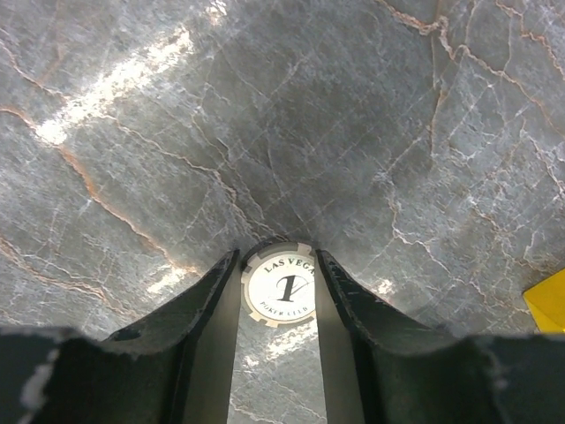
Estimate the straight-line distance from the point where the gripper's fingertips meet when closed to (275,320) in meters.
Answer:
0.029

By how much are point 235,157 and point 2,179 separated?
81 mm

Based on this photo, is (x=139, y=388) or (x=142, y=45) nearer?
(x=139, y=388)

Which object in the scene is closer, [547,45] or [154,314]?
[154,314]

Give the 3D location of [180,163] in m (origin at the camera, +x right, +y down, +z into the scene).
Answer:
(-0.036, -0.017, 0.135)

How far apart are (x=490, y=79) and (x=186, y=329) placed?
0.427ft

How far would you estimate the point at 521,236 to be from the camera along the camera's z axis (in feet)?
0.528

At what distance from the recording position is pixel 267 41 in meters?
0.123

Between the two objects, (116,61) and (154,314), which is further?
(116,61)

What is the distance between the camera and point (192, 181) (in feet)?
0.453

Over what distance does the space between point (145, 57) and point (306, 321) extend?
4.74 inches

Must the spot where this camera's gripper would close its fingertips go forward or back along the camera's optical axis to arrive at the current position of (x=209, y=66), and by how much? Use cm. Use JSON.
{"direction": "back", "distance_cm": 2.5}

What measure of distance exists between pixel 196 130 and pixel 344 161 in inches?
2.13

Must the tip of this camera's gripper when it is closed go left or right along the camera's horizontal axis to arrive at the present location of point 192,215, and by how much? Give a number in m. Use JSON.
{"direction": "left", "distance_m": 0.031}

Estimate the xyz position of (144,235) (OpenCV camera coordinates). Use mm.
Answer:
(-52, 9, 144)

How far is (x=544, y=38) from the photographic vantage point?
0.131 meters

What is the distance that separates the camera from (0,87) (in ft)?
0.396

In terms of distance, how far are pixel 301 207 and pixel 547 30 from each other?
0.104 meters

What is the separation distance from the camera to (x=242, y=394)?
18.0cm

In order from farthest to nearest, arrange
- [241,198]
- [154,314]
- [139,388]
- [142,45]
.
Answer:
[241,198] → [142,45] → [154,314] → [139,388]

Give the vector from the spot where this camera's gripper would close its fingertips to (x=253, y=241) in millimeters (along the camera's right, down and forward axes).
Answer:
(-9, -7, 0)

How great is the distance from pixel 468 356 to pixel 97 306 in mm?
154

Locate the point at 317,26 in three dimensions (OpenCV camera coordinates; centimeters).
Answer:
(1.1, -5.9, 12.3)

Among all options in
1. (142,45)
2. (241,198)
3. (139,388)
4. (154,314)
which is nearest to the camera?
(139,388)

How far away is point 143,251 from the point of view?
5.78 inches

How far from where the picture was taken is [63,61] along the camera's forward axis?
12.0cm

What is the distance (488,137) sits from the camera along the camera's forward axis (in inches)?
5.61
